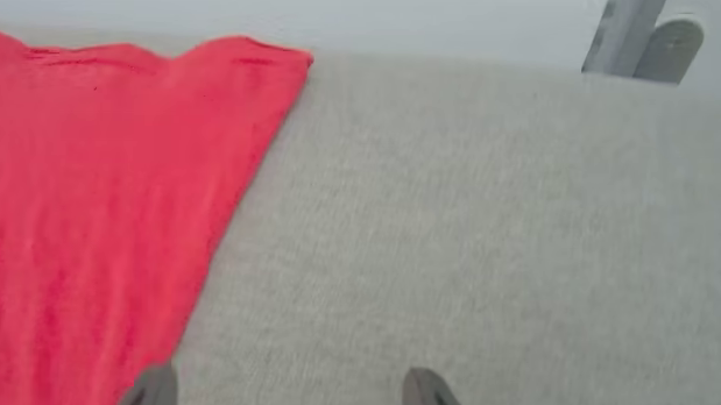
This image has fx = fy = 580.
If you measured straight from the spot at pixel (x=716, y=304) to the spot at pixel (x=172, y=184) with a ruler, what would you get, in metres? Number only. 0.265
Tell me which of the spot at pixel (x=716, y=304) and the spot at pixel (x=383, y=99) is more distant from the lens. spot at pixel (x=383, y=99)
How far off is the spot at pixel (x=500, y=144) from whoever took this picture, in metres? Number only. 0.320
